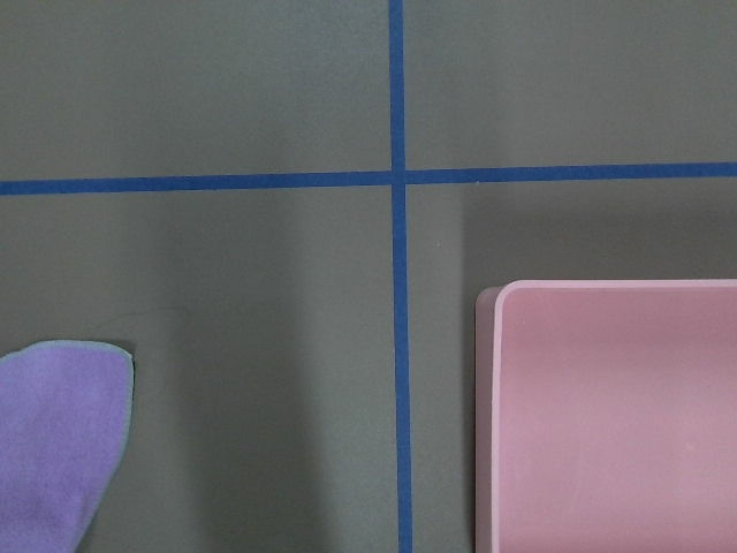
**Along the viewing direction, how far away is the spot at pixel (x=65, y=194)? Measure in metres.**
0.385 m

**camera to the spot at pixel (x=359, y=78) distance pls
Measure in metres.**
0.381 m

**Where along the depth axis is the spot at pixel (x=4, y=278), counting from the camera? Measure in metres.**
0.388 m

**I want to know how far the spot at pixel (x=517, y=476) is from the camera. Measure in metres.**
0.386 m

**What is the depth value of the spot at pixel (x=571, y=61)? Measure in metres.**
0.380 m

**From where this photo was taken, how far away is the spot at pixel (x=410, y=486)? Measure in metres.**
0.389 m

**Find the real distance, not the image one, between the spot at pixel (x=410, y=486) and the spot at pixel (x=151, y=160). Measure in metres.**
0.302 m

